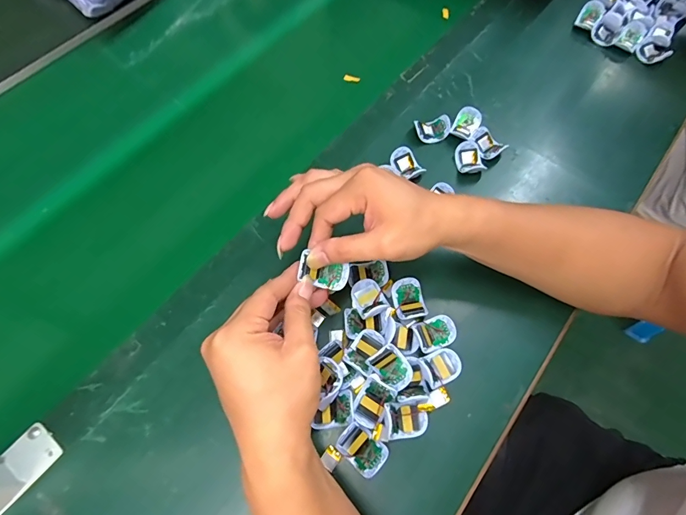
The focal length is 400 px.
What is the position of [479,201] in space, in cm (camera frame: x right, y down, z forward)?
(12.2, -5.0, 34.5)

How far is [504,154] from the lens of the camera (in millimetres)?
478

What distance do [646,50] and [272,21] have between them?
110.0 cm

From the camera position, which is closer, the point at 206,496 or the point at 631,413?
the point at 206,496

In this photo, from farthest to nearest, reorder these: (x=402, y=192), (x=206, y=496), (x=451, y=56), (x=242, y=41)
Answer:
(x=242, y=41), (x=451, y=56), (x=206, y=496), (x=402, y=192)

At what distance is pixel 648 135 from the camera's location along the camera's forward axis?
49.8 centimetres

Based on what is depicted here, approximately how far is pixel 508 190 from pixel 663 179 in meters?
0.467

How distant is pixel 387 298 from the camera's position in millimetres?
403

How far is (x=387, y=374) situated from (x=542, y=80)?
456 mm

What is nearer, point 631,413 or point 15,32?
point 15,32

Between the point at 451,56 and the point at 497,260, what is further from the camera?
the point at 451,56

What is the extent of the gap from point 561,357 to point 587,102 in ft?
2.843

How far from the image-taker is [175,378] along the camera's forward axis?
38.1 centimetres

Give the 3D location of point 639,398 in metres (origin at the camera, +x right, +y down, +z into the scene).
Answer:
(0.849, 0.403, 1.081)

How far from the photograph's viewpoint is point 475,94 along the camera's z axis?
20.29 inches

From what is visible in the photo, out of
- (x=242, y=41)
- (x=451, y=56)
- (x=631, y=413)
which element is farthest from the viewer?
(x=242, y=41)

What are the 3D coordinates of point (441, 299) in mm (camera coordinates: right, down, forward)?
(102, 42, 400)

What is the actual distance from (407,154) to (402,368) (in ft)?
0.815

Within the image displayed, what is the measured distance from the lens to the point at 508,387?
1.194 ft

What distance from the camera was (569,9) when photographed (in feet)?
1.927

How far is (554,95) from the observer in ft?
1.719

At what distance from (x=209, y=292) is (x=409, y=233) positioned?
0.726ft

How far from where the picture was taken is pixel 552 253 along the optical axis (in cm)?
34.9
